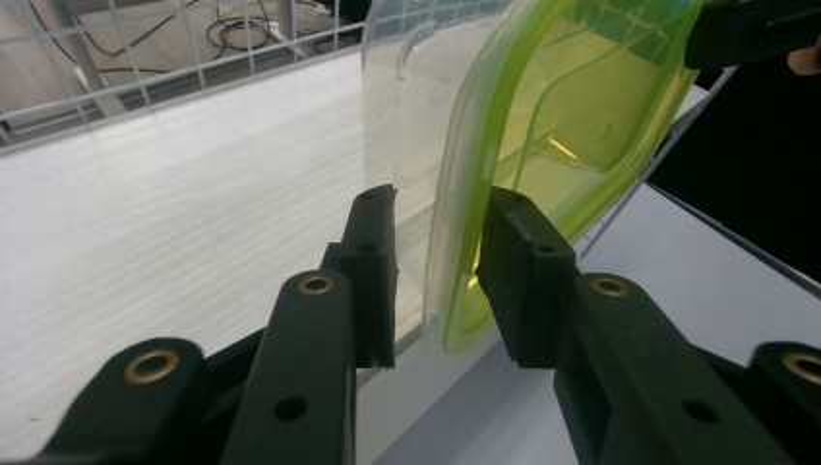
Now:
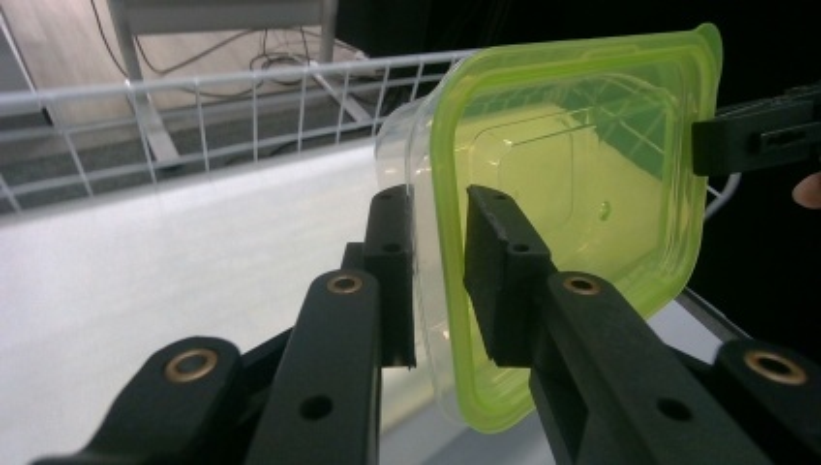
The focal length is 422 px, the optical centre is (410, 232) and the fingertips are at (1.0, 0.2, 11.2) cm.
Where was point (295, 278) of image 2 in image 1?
[265, 203]
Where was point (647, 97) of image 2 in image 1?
out of view
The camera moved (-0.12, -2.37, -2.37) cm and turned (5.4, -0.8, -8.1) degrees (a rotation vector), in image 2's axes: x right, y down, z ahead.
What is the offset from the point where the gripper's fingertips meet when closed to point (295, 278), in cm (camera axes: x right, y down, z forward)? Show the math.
In image 1: (265, 203)
Lens distortion: small
Without the rotation = (265, 203) rotated by (-5.4, 0.8, 8.1) degrees = (275, 223)
Parallax in y = 223 - 278 = -55 px
Pixels from centre = 223 - 232 = -9 px
Depth = (focal length · move down - pixels from centre · move ahead) / parallax = (422 · (-2.37) - (-9) · (-2.37)) / (-55) = (-1000.14 - 21.33) / (-55) = -1021.47 / (-55) = 18.6 cm
Right of the camera = (x - centre x) · depth / focal length = (295 - 410) · 18.6 / 422 = -5.1 cm
Down from the camera = (y - centre y) · depth / focal length = (278 - 232) · 18.6 / 422 = 2.0 cm
Offset = (right, down, depth) - fingertips = (-5.1, 2.0, 18.6) - (1.0, 0.2, 11.2) = (-6.1, 1.8, 7.4) cm
Would the fingertips close on that exact spot? no
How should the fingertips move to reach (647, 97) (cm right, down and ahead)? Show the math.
In image 1: out of view, so can't triangulate
Depth by eye ≈ 18.0 cm
Right of the camera = (x - centre x) · depth / focal length = (647 - 410) · 18.0 / 422 = 10.1 cm
Down from the camera = (y - centre y) · depth / focal length = (97 - 232) · 18.0 / 422 = -5.8 cm
Offset = (right, down, depth) - fingertips = (10.1, -5.8, 18.0) - (1.0, 0.2, 11.2) = (9.1, -6.0, 6.8) cm
Would the fingertips close on that exact spot? no
